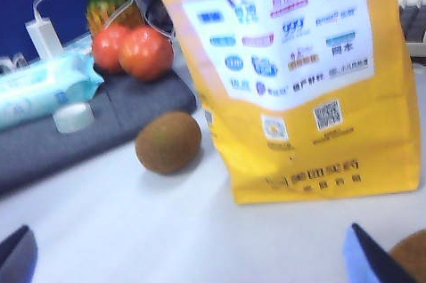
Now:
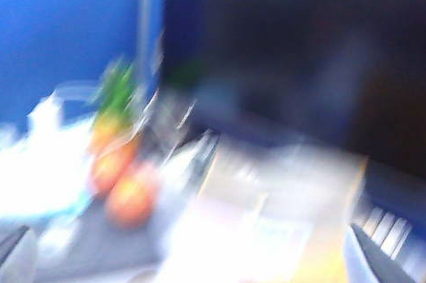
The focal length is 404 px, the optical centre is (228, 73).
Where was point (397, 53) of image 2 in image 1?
out of view
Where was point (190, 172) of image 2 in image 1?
hidden
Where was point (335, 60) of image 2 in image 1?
out of view
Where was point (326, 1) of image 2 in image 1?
out of view
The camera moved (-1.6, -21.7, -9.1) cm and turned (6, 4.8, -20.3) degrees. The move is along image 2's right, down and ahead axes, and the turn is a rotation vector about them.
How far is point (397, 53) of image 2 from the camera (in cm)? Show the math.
In image 1: out of view, so can't triangulate
Depth ≈ 53.7 cm
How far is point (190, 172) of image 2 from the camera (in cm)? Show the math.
In image 1: hidden, so can't triangulate
Depth ≈ 79.6 cm
